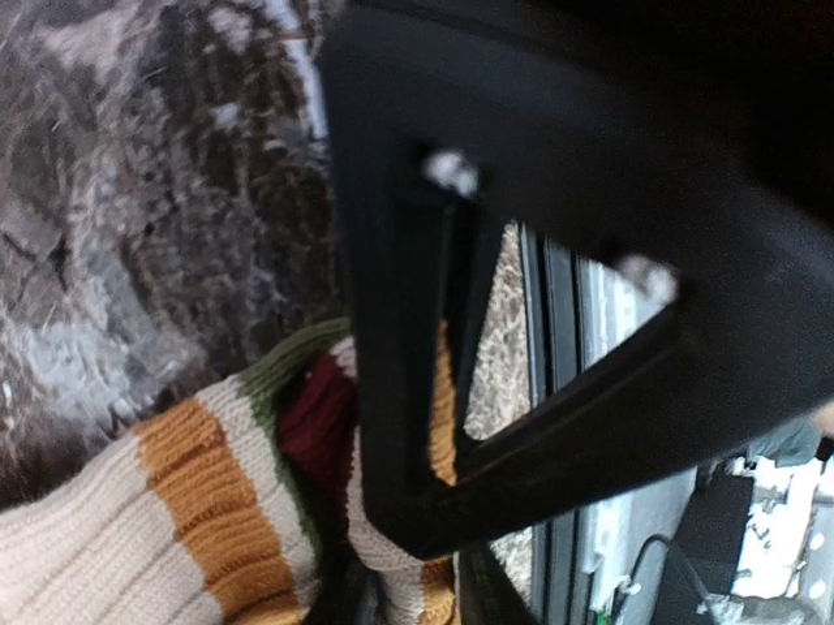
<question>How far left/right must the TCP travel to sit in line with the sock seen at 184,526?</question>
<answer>3.8 cm left.</answer>
